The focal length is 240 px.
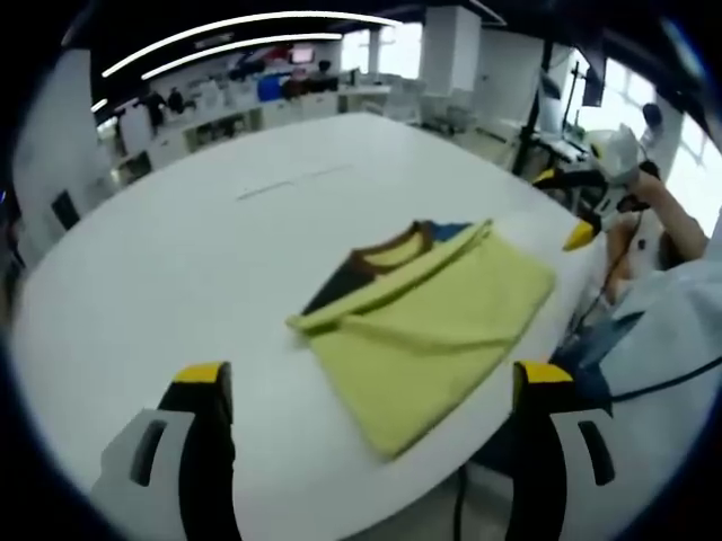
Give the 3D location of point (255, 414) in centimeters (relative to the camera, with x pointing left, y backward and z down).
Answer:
(11.1, -18.0, 14.5)

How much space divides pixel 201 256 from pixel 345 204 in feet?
0.896

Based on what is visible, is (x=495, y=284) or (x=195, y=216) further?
(x=195, y=216)

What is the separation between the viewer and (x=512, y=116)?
3.141 meters

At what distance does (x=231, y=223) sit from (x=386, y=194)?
0.304 metres

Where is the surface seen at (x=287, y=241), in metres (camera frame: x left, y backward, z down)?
(0.127, -0.353, -0.035)

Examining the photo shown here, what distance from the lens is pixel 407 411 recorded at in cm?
18.9

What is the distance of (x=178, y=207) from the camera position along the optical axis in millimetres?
429

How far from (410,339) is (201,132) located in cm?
468.0

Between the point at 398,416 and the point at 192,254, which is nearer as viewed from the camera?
the point at 398,416

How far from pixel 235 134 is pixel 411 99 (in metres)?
2.937

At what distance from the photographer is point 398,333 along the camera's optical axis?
0.817 ft

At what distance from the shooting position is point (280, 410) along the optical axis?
187 millimetres

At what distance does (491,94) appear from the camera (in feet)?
10.443

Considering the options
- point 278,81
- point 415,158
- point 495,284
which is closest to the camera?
point 495,284

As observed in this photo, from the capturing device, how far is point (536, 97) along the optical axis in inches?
20.94

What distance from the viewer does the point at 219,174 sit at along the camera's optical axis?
0.546 meters

